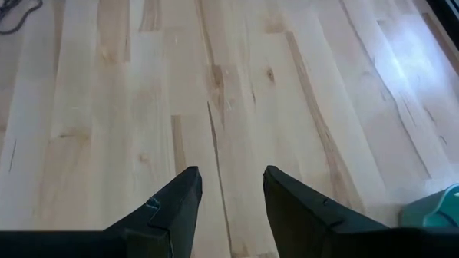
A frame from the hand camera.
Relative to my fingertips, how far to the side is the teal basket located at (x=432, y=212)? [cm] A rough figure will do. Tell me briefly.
Roughly 17 cm right.
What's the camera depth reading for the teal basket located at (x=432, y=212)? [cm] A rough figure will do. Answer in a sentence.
It's about 21 cm away.
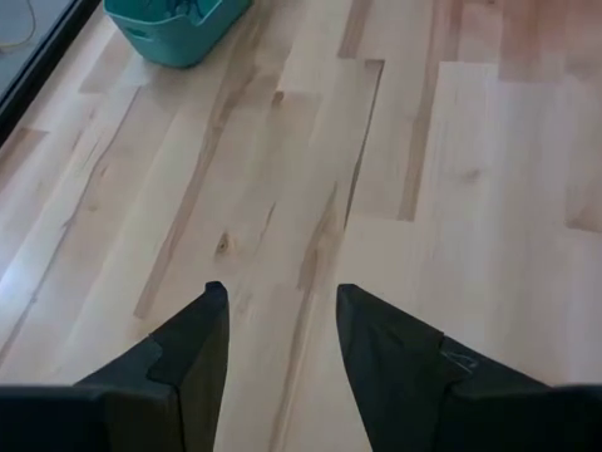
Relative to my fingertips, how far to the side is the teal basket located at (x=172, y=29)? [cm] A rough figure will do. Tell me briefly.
Roughly 8 cm left.
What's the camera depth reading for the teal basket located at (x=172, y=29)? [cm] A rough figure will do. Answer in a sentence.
It's about 36 cm away.
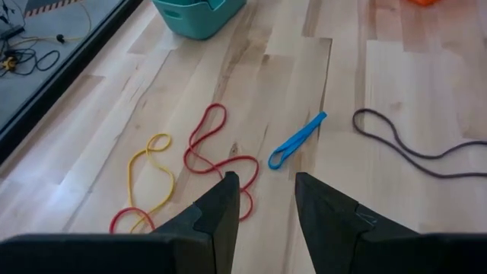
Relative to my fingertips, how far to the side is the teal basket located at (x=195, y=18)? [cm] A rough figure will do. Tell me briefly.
Roughly 8 cm left.
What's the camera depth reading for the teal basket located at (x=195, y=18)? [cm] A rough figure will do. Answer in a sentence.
It's about 34 cm away.
